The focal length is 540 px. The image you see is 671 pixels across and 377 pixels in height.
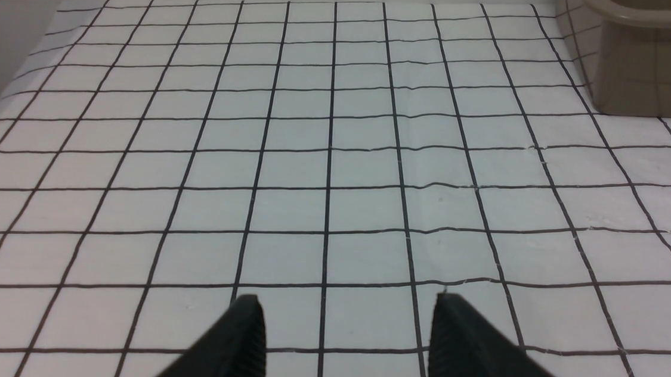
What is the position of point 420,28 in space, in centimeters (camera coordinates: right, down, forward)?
(7.6, -14.4, 48.6)

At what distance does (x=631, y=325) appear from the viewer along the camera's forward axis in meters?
0.260

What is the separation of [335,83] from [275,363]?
239 millimetres

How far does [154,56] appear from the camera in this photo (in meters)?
0.443

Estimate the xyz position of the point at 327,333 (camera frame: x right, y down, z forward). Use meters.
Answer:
(-0.004, 0.069, 0.254)

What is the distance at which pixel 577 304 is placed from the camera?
0.879 feet

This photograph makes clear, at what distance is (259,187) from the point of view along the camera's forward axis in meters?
0.328

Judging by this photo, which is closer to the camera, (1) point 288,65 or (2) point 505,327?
(2) point 505,327

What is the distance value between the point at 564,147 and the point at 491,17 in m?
0.189

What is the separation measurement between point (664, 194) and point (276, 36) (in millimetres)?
320

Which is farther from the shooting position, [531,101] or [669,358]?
[531,101]

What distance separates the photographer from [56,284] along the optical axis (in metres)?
0.271

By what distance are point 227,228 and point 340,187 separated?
7.3 centimetres

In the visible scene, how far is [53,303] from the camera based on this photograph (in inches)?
10.32

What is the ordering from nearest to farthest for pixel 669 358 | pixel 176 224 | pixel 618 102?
pixel 669 358, pixel 176 224, pixel 618 102

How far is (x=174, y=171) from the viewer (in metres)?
0.337

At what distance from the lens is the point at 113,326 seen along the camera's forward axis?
254mm

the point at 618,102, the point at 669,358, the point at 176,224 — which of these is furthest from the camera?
the point at 618,102

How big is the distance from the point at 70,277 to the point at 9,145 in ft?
0.441

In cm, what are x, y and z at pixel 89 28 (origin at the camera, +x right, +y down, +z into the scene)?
(-21.6, -14.1, 47.8)

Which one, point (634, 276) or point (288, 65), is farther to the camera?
point (288, 65)

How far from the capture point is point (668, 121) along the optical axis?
37.8 centimetres

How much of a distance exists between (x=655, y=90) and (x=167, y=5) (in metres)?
0.415
